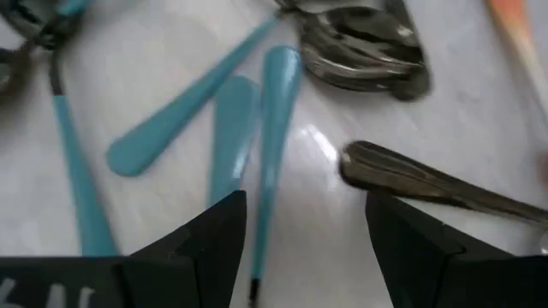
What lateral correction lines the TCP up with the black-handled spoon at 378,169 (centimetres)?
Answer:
The TCP must translate sideways to align with the black-handled spoon at 378,169, by 3.2 centimetres right.
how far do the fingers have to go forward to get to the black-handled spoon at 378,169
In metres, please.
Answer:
Only counting the approach direction, the black-handled spoon at 378,169 is forward of the fingertip plane by 0.011 metres.
